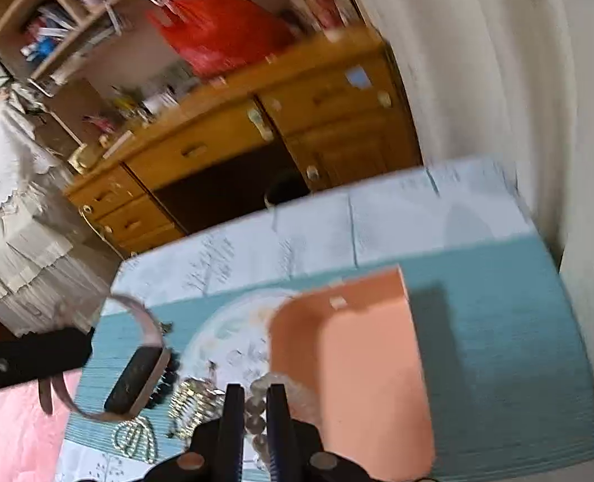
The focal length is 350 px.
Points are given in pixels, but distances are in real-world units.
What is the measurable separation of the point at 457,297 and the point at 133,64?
59.46 inches

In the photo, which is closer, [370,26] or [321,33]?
[370,26]

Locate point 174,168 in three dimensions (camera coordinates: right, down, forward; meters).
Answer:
(-0.371, -0.235, 1.008)

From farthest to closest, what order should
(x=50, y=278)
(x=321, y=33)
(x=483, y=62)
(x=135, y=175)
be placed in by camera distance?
(x=50, y=278), (x=135, y=175), (x=321, y=33), (x=483, y=62)

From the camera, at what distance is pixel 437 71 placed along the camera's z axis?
427 millimetres

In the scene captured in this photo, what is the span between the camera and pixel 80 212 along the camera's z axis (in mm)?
1153

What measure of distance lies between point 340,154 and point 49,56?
111.3 centimetres

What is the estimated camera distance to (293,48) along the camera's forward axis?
936 mm

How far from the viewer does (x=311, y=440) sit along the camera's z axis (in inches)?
3.29

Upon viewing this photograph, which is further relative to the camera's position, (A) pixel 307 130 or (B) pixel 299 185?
(B) pixel 299 185

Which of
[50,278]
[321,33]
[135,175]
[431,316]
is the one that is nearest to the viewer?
[431,316]

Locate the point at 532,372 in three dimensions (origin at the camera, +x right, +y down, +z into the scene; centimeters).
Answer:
(20.4, 9.7, 22.5)

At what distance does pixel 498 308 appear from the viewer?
0.277m

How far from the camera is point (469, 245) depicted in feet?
1.102

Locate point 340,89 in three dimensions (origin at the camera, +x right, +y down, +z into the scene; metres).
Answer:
(0.116, -0.380, 0.793)

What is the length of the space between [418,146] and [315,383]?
0.772m

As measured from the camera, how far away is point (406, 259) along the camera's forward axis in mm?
358

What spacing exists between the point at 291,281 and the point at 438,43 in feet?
1.281

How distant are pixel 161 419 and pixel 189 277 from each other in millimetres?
216

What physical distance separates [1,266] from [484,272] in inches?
77.84

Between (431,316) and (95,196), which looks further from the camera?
(95,196)

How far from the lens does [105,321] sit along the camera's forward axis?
0.511 meters

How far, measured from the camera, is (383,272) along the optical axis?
0.302m
